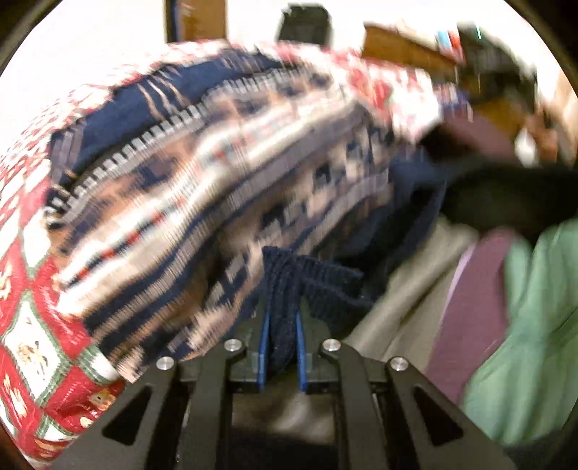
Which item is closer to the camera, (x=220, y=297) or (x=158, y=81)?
(x=220, y=297)

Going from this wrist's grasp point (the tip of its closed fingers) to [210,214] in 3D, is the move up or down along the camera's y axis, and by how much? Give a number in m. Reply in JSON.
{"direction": "up", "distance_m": 0.059}

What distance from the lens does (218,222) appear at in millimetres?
161

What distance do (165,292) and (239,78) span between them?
11.32 inches

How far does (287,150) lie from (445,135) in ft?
0.927

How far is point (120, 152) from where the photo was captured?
0.159 m

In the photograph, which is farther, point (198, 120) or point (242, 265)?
point (198, 120)

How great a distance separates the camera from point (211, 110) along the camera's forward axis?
0.202 metres

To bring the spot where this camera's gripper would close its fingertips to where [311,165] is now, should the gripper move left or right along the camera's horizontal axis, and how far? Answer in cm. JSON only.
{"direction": "right", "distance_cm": 2.9}

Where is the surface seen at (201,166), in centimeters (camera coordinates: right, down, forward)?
(-6.7, -6.6, 16.5)

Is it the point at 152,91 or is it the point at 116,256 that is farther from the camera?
the point at 152,91

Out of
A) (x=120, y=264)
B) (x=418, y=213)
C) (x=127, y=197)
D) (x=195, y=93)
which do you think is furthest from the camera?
(x=195, y=93)

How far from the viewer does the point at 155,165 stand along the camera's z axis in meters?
0.164

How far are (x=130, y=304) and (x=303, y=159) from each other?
0.196 m

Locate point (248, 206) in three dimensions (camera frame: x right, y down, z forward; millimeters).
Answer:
(-27, -33, 176)

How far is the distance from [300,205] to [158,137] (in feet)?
0.521

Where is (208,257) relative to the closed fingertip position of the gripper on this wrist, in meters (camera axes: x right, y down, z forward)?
(-0.053, -0.027, 0.024)

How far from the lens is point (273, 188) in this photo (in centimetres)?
18.8

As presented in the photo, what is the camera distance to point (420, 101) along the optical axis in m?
0.262

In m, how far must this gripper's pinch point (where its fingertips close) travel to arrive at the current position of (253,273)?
0.042

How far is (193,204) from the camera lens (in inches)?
5.95

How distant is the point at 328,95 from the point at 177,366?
350 millimetres

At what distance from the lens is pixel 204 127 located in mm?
191

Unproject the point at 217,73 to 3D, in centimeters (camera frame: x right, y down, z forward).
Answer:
(-9.1, -24.2, 22.9)

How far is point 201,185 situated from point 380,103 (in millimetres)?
338

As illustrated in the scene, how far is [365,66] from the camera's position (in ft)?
1.269

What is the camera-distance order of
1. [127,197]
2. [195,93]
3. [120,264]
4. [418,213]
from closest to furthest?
1. [120,264]
2. [127,197]
3. [418,213]
4. [195,93]
